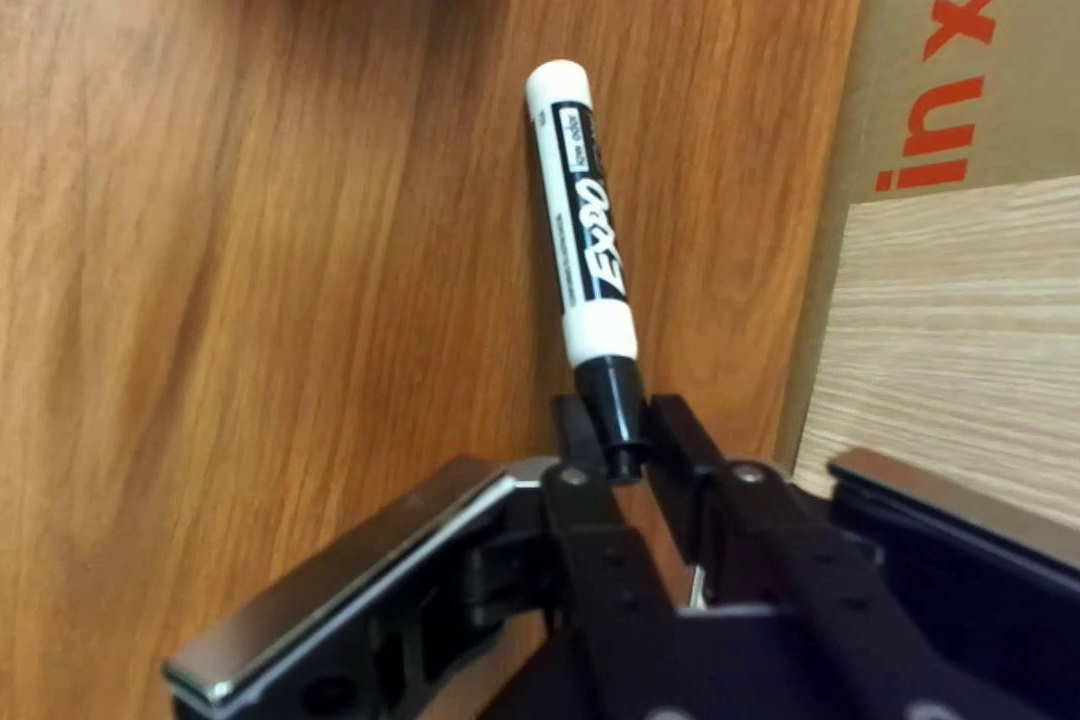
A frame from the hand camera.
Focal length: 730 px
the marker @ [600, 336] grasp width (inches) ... 0.6
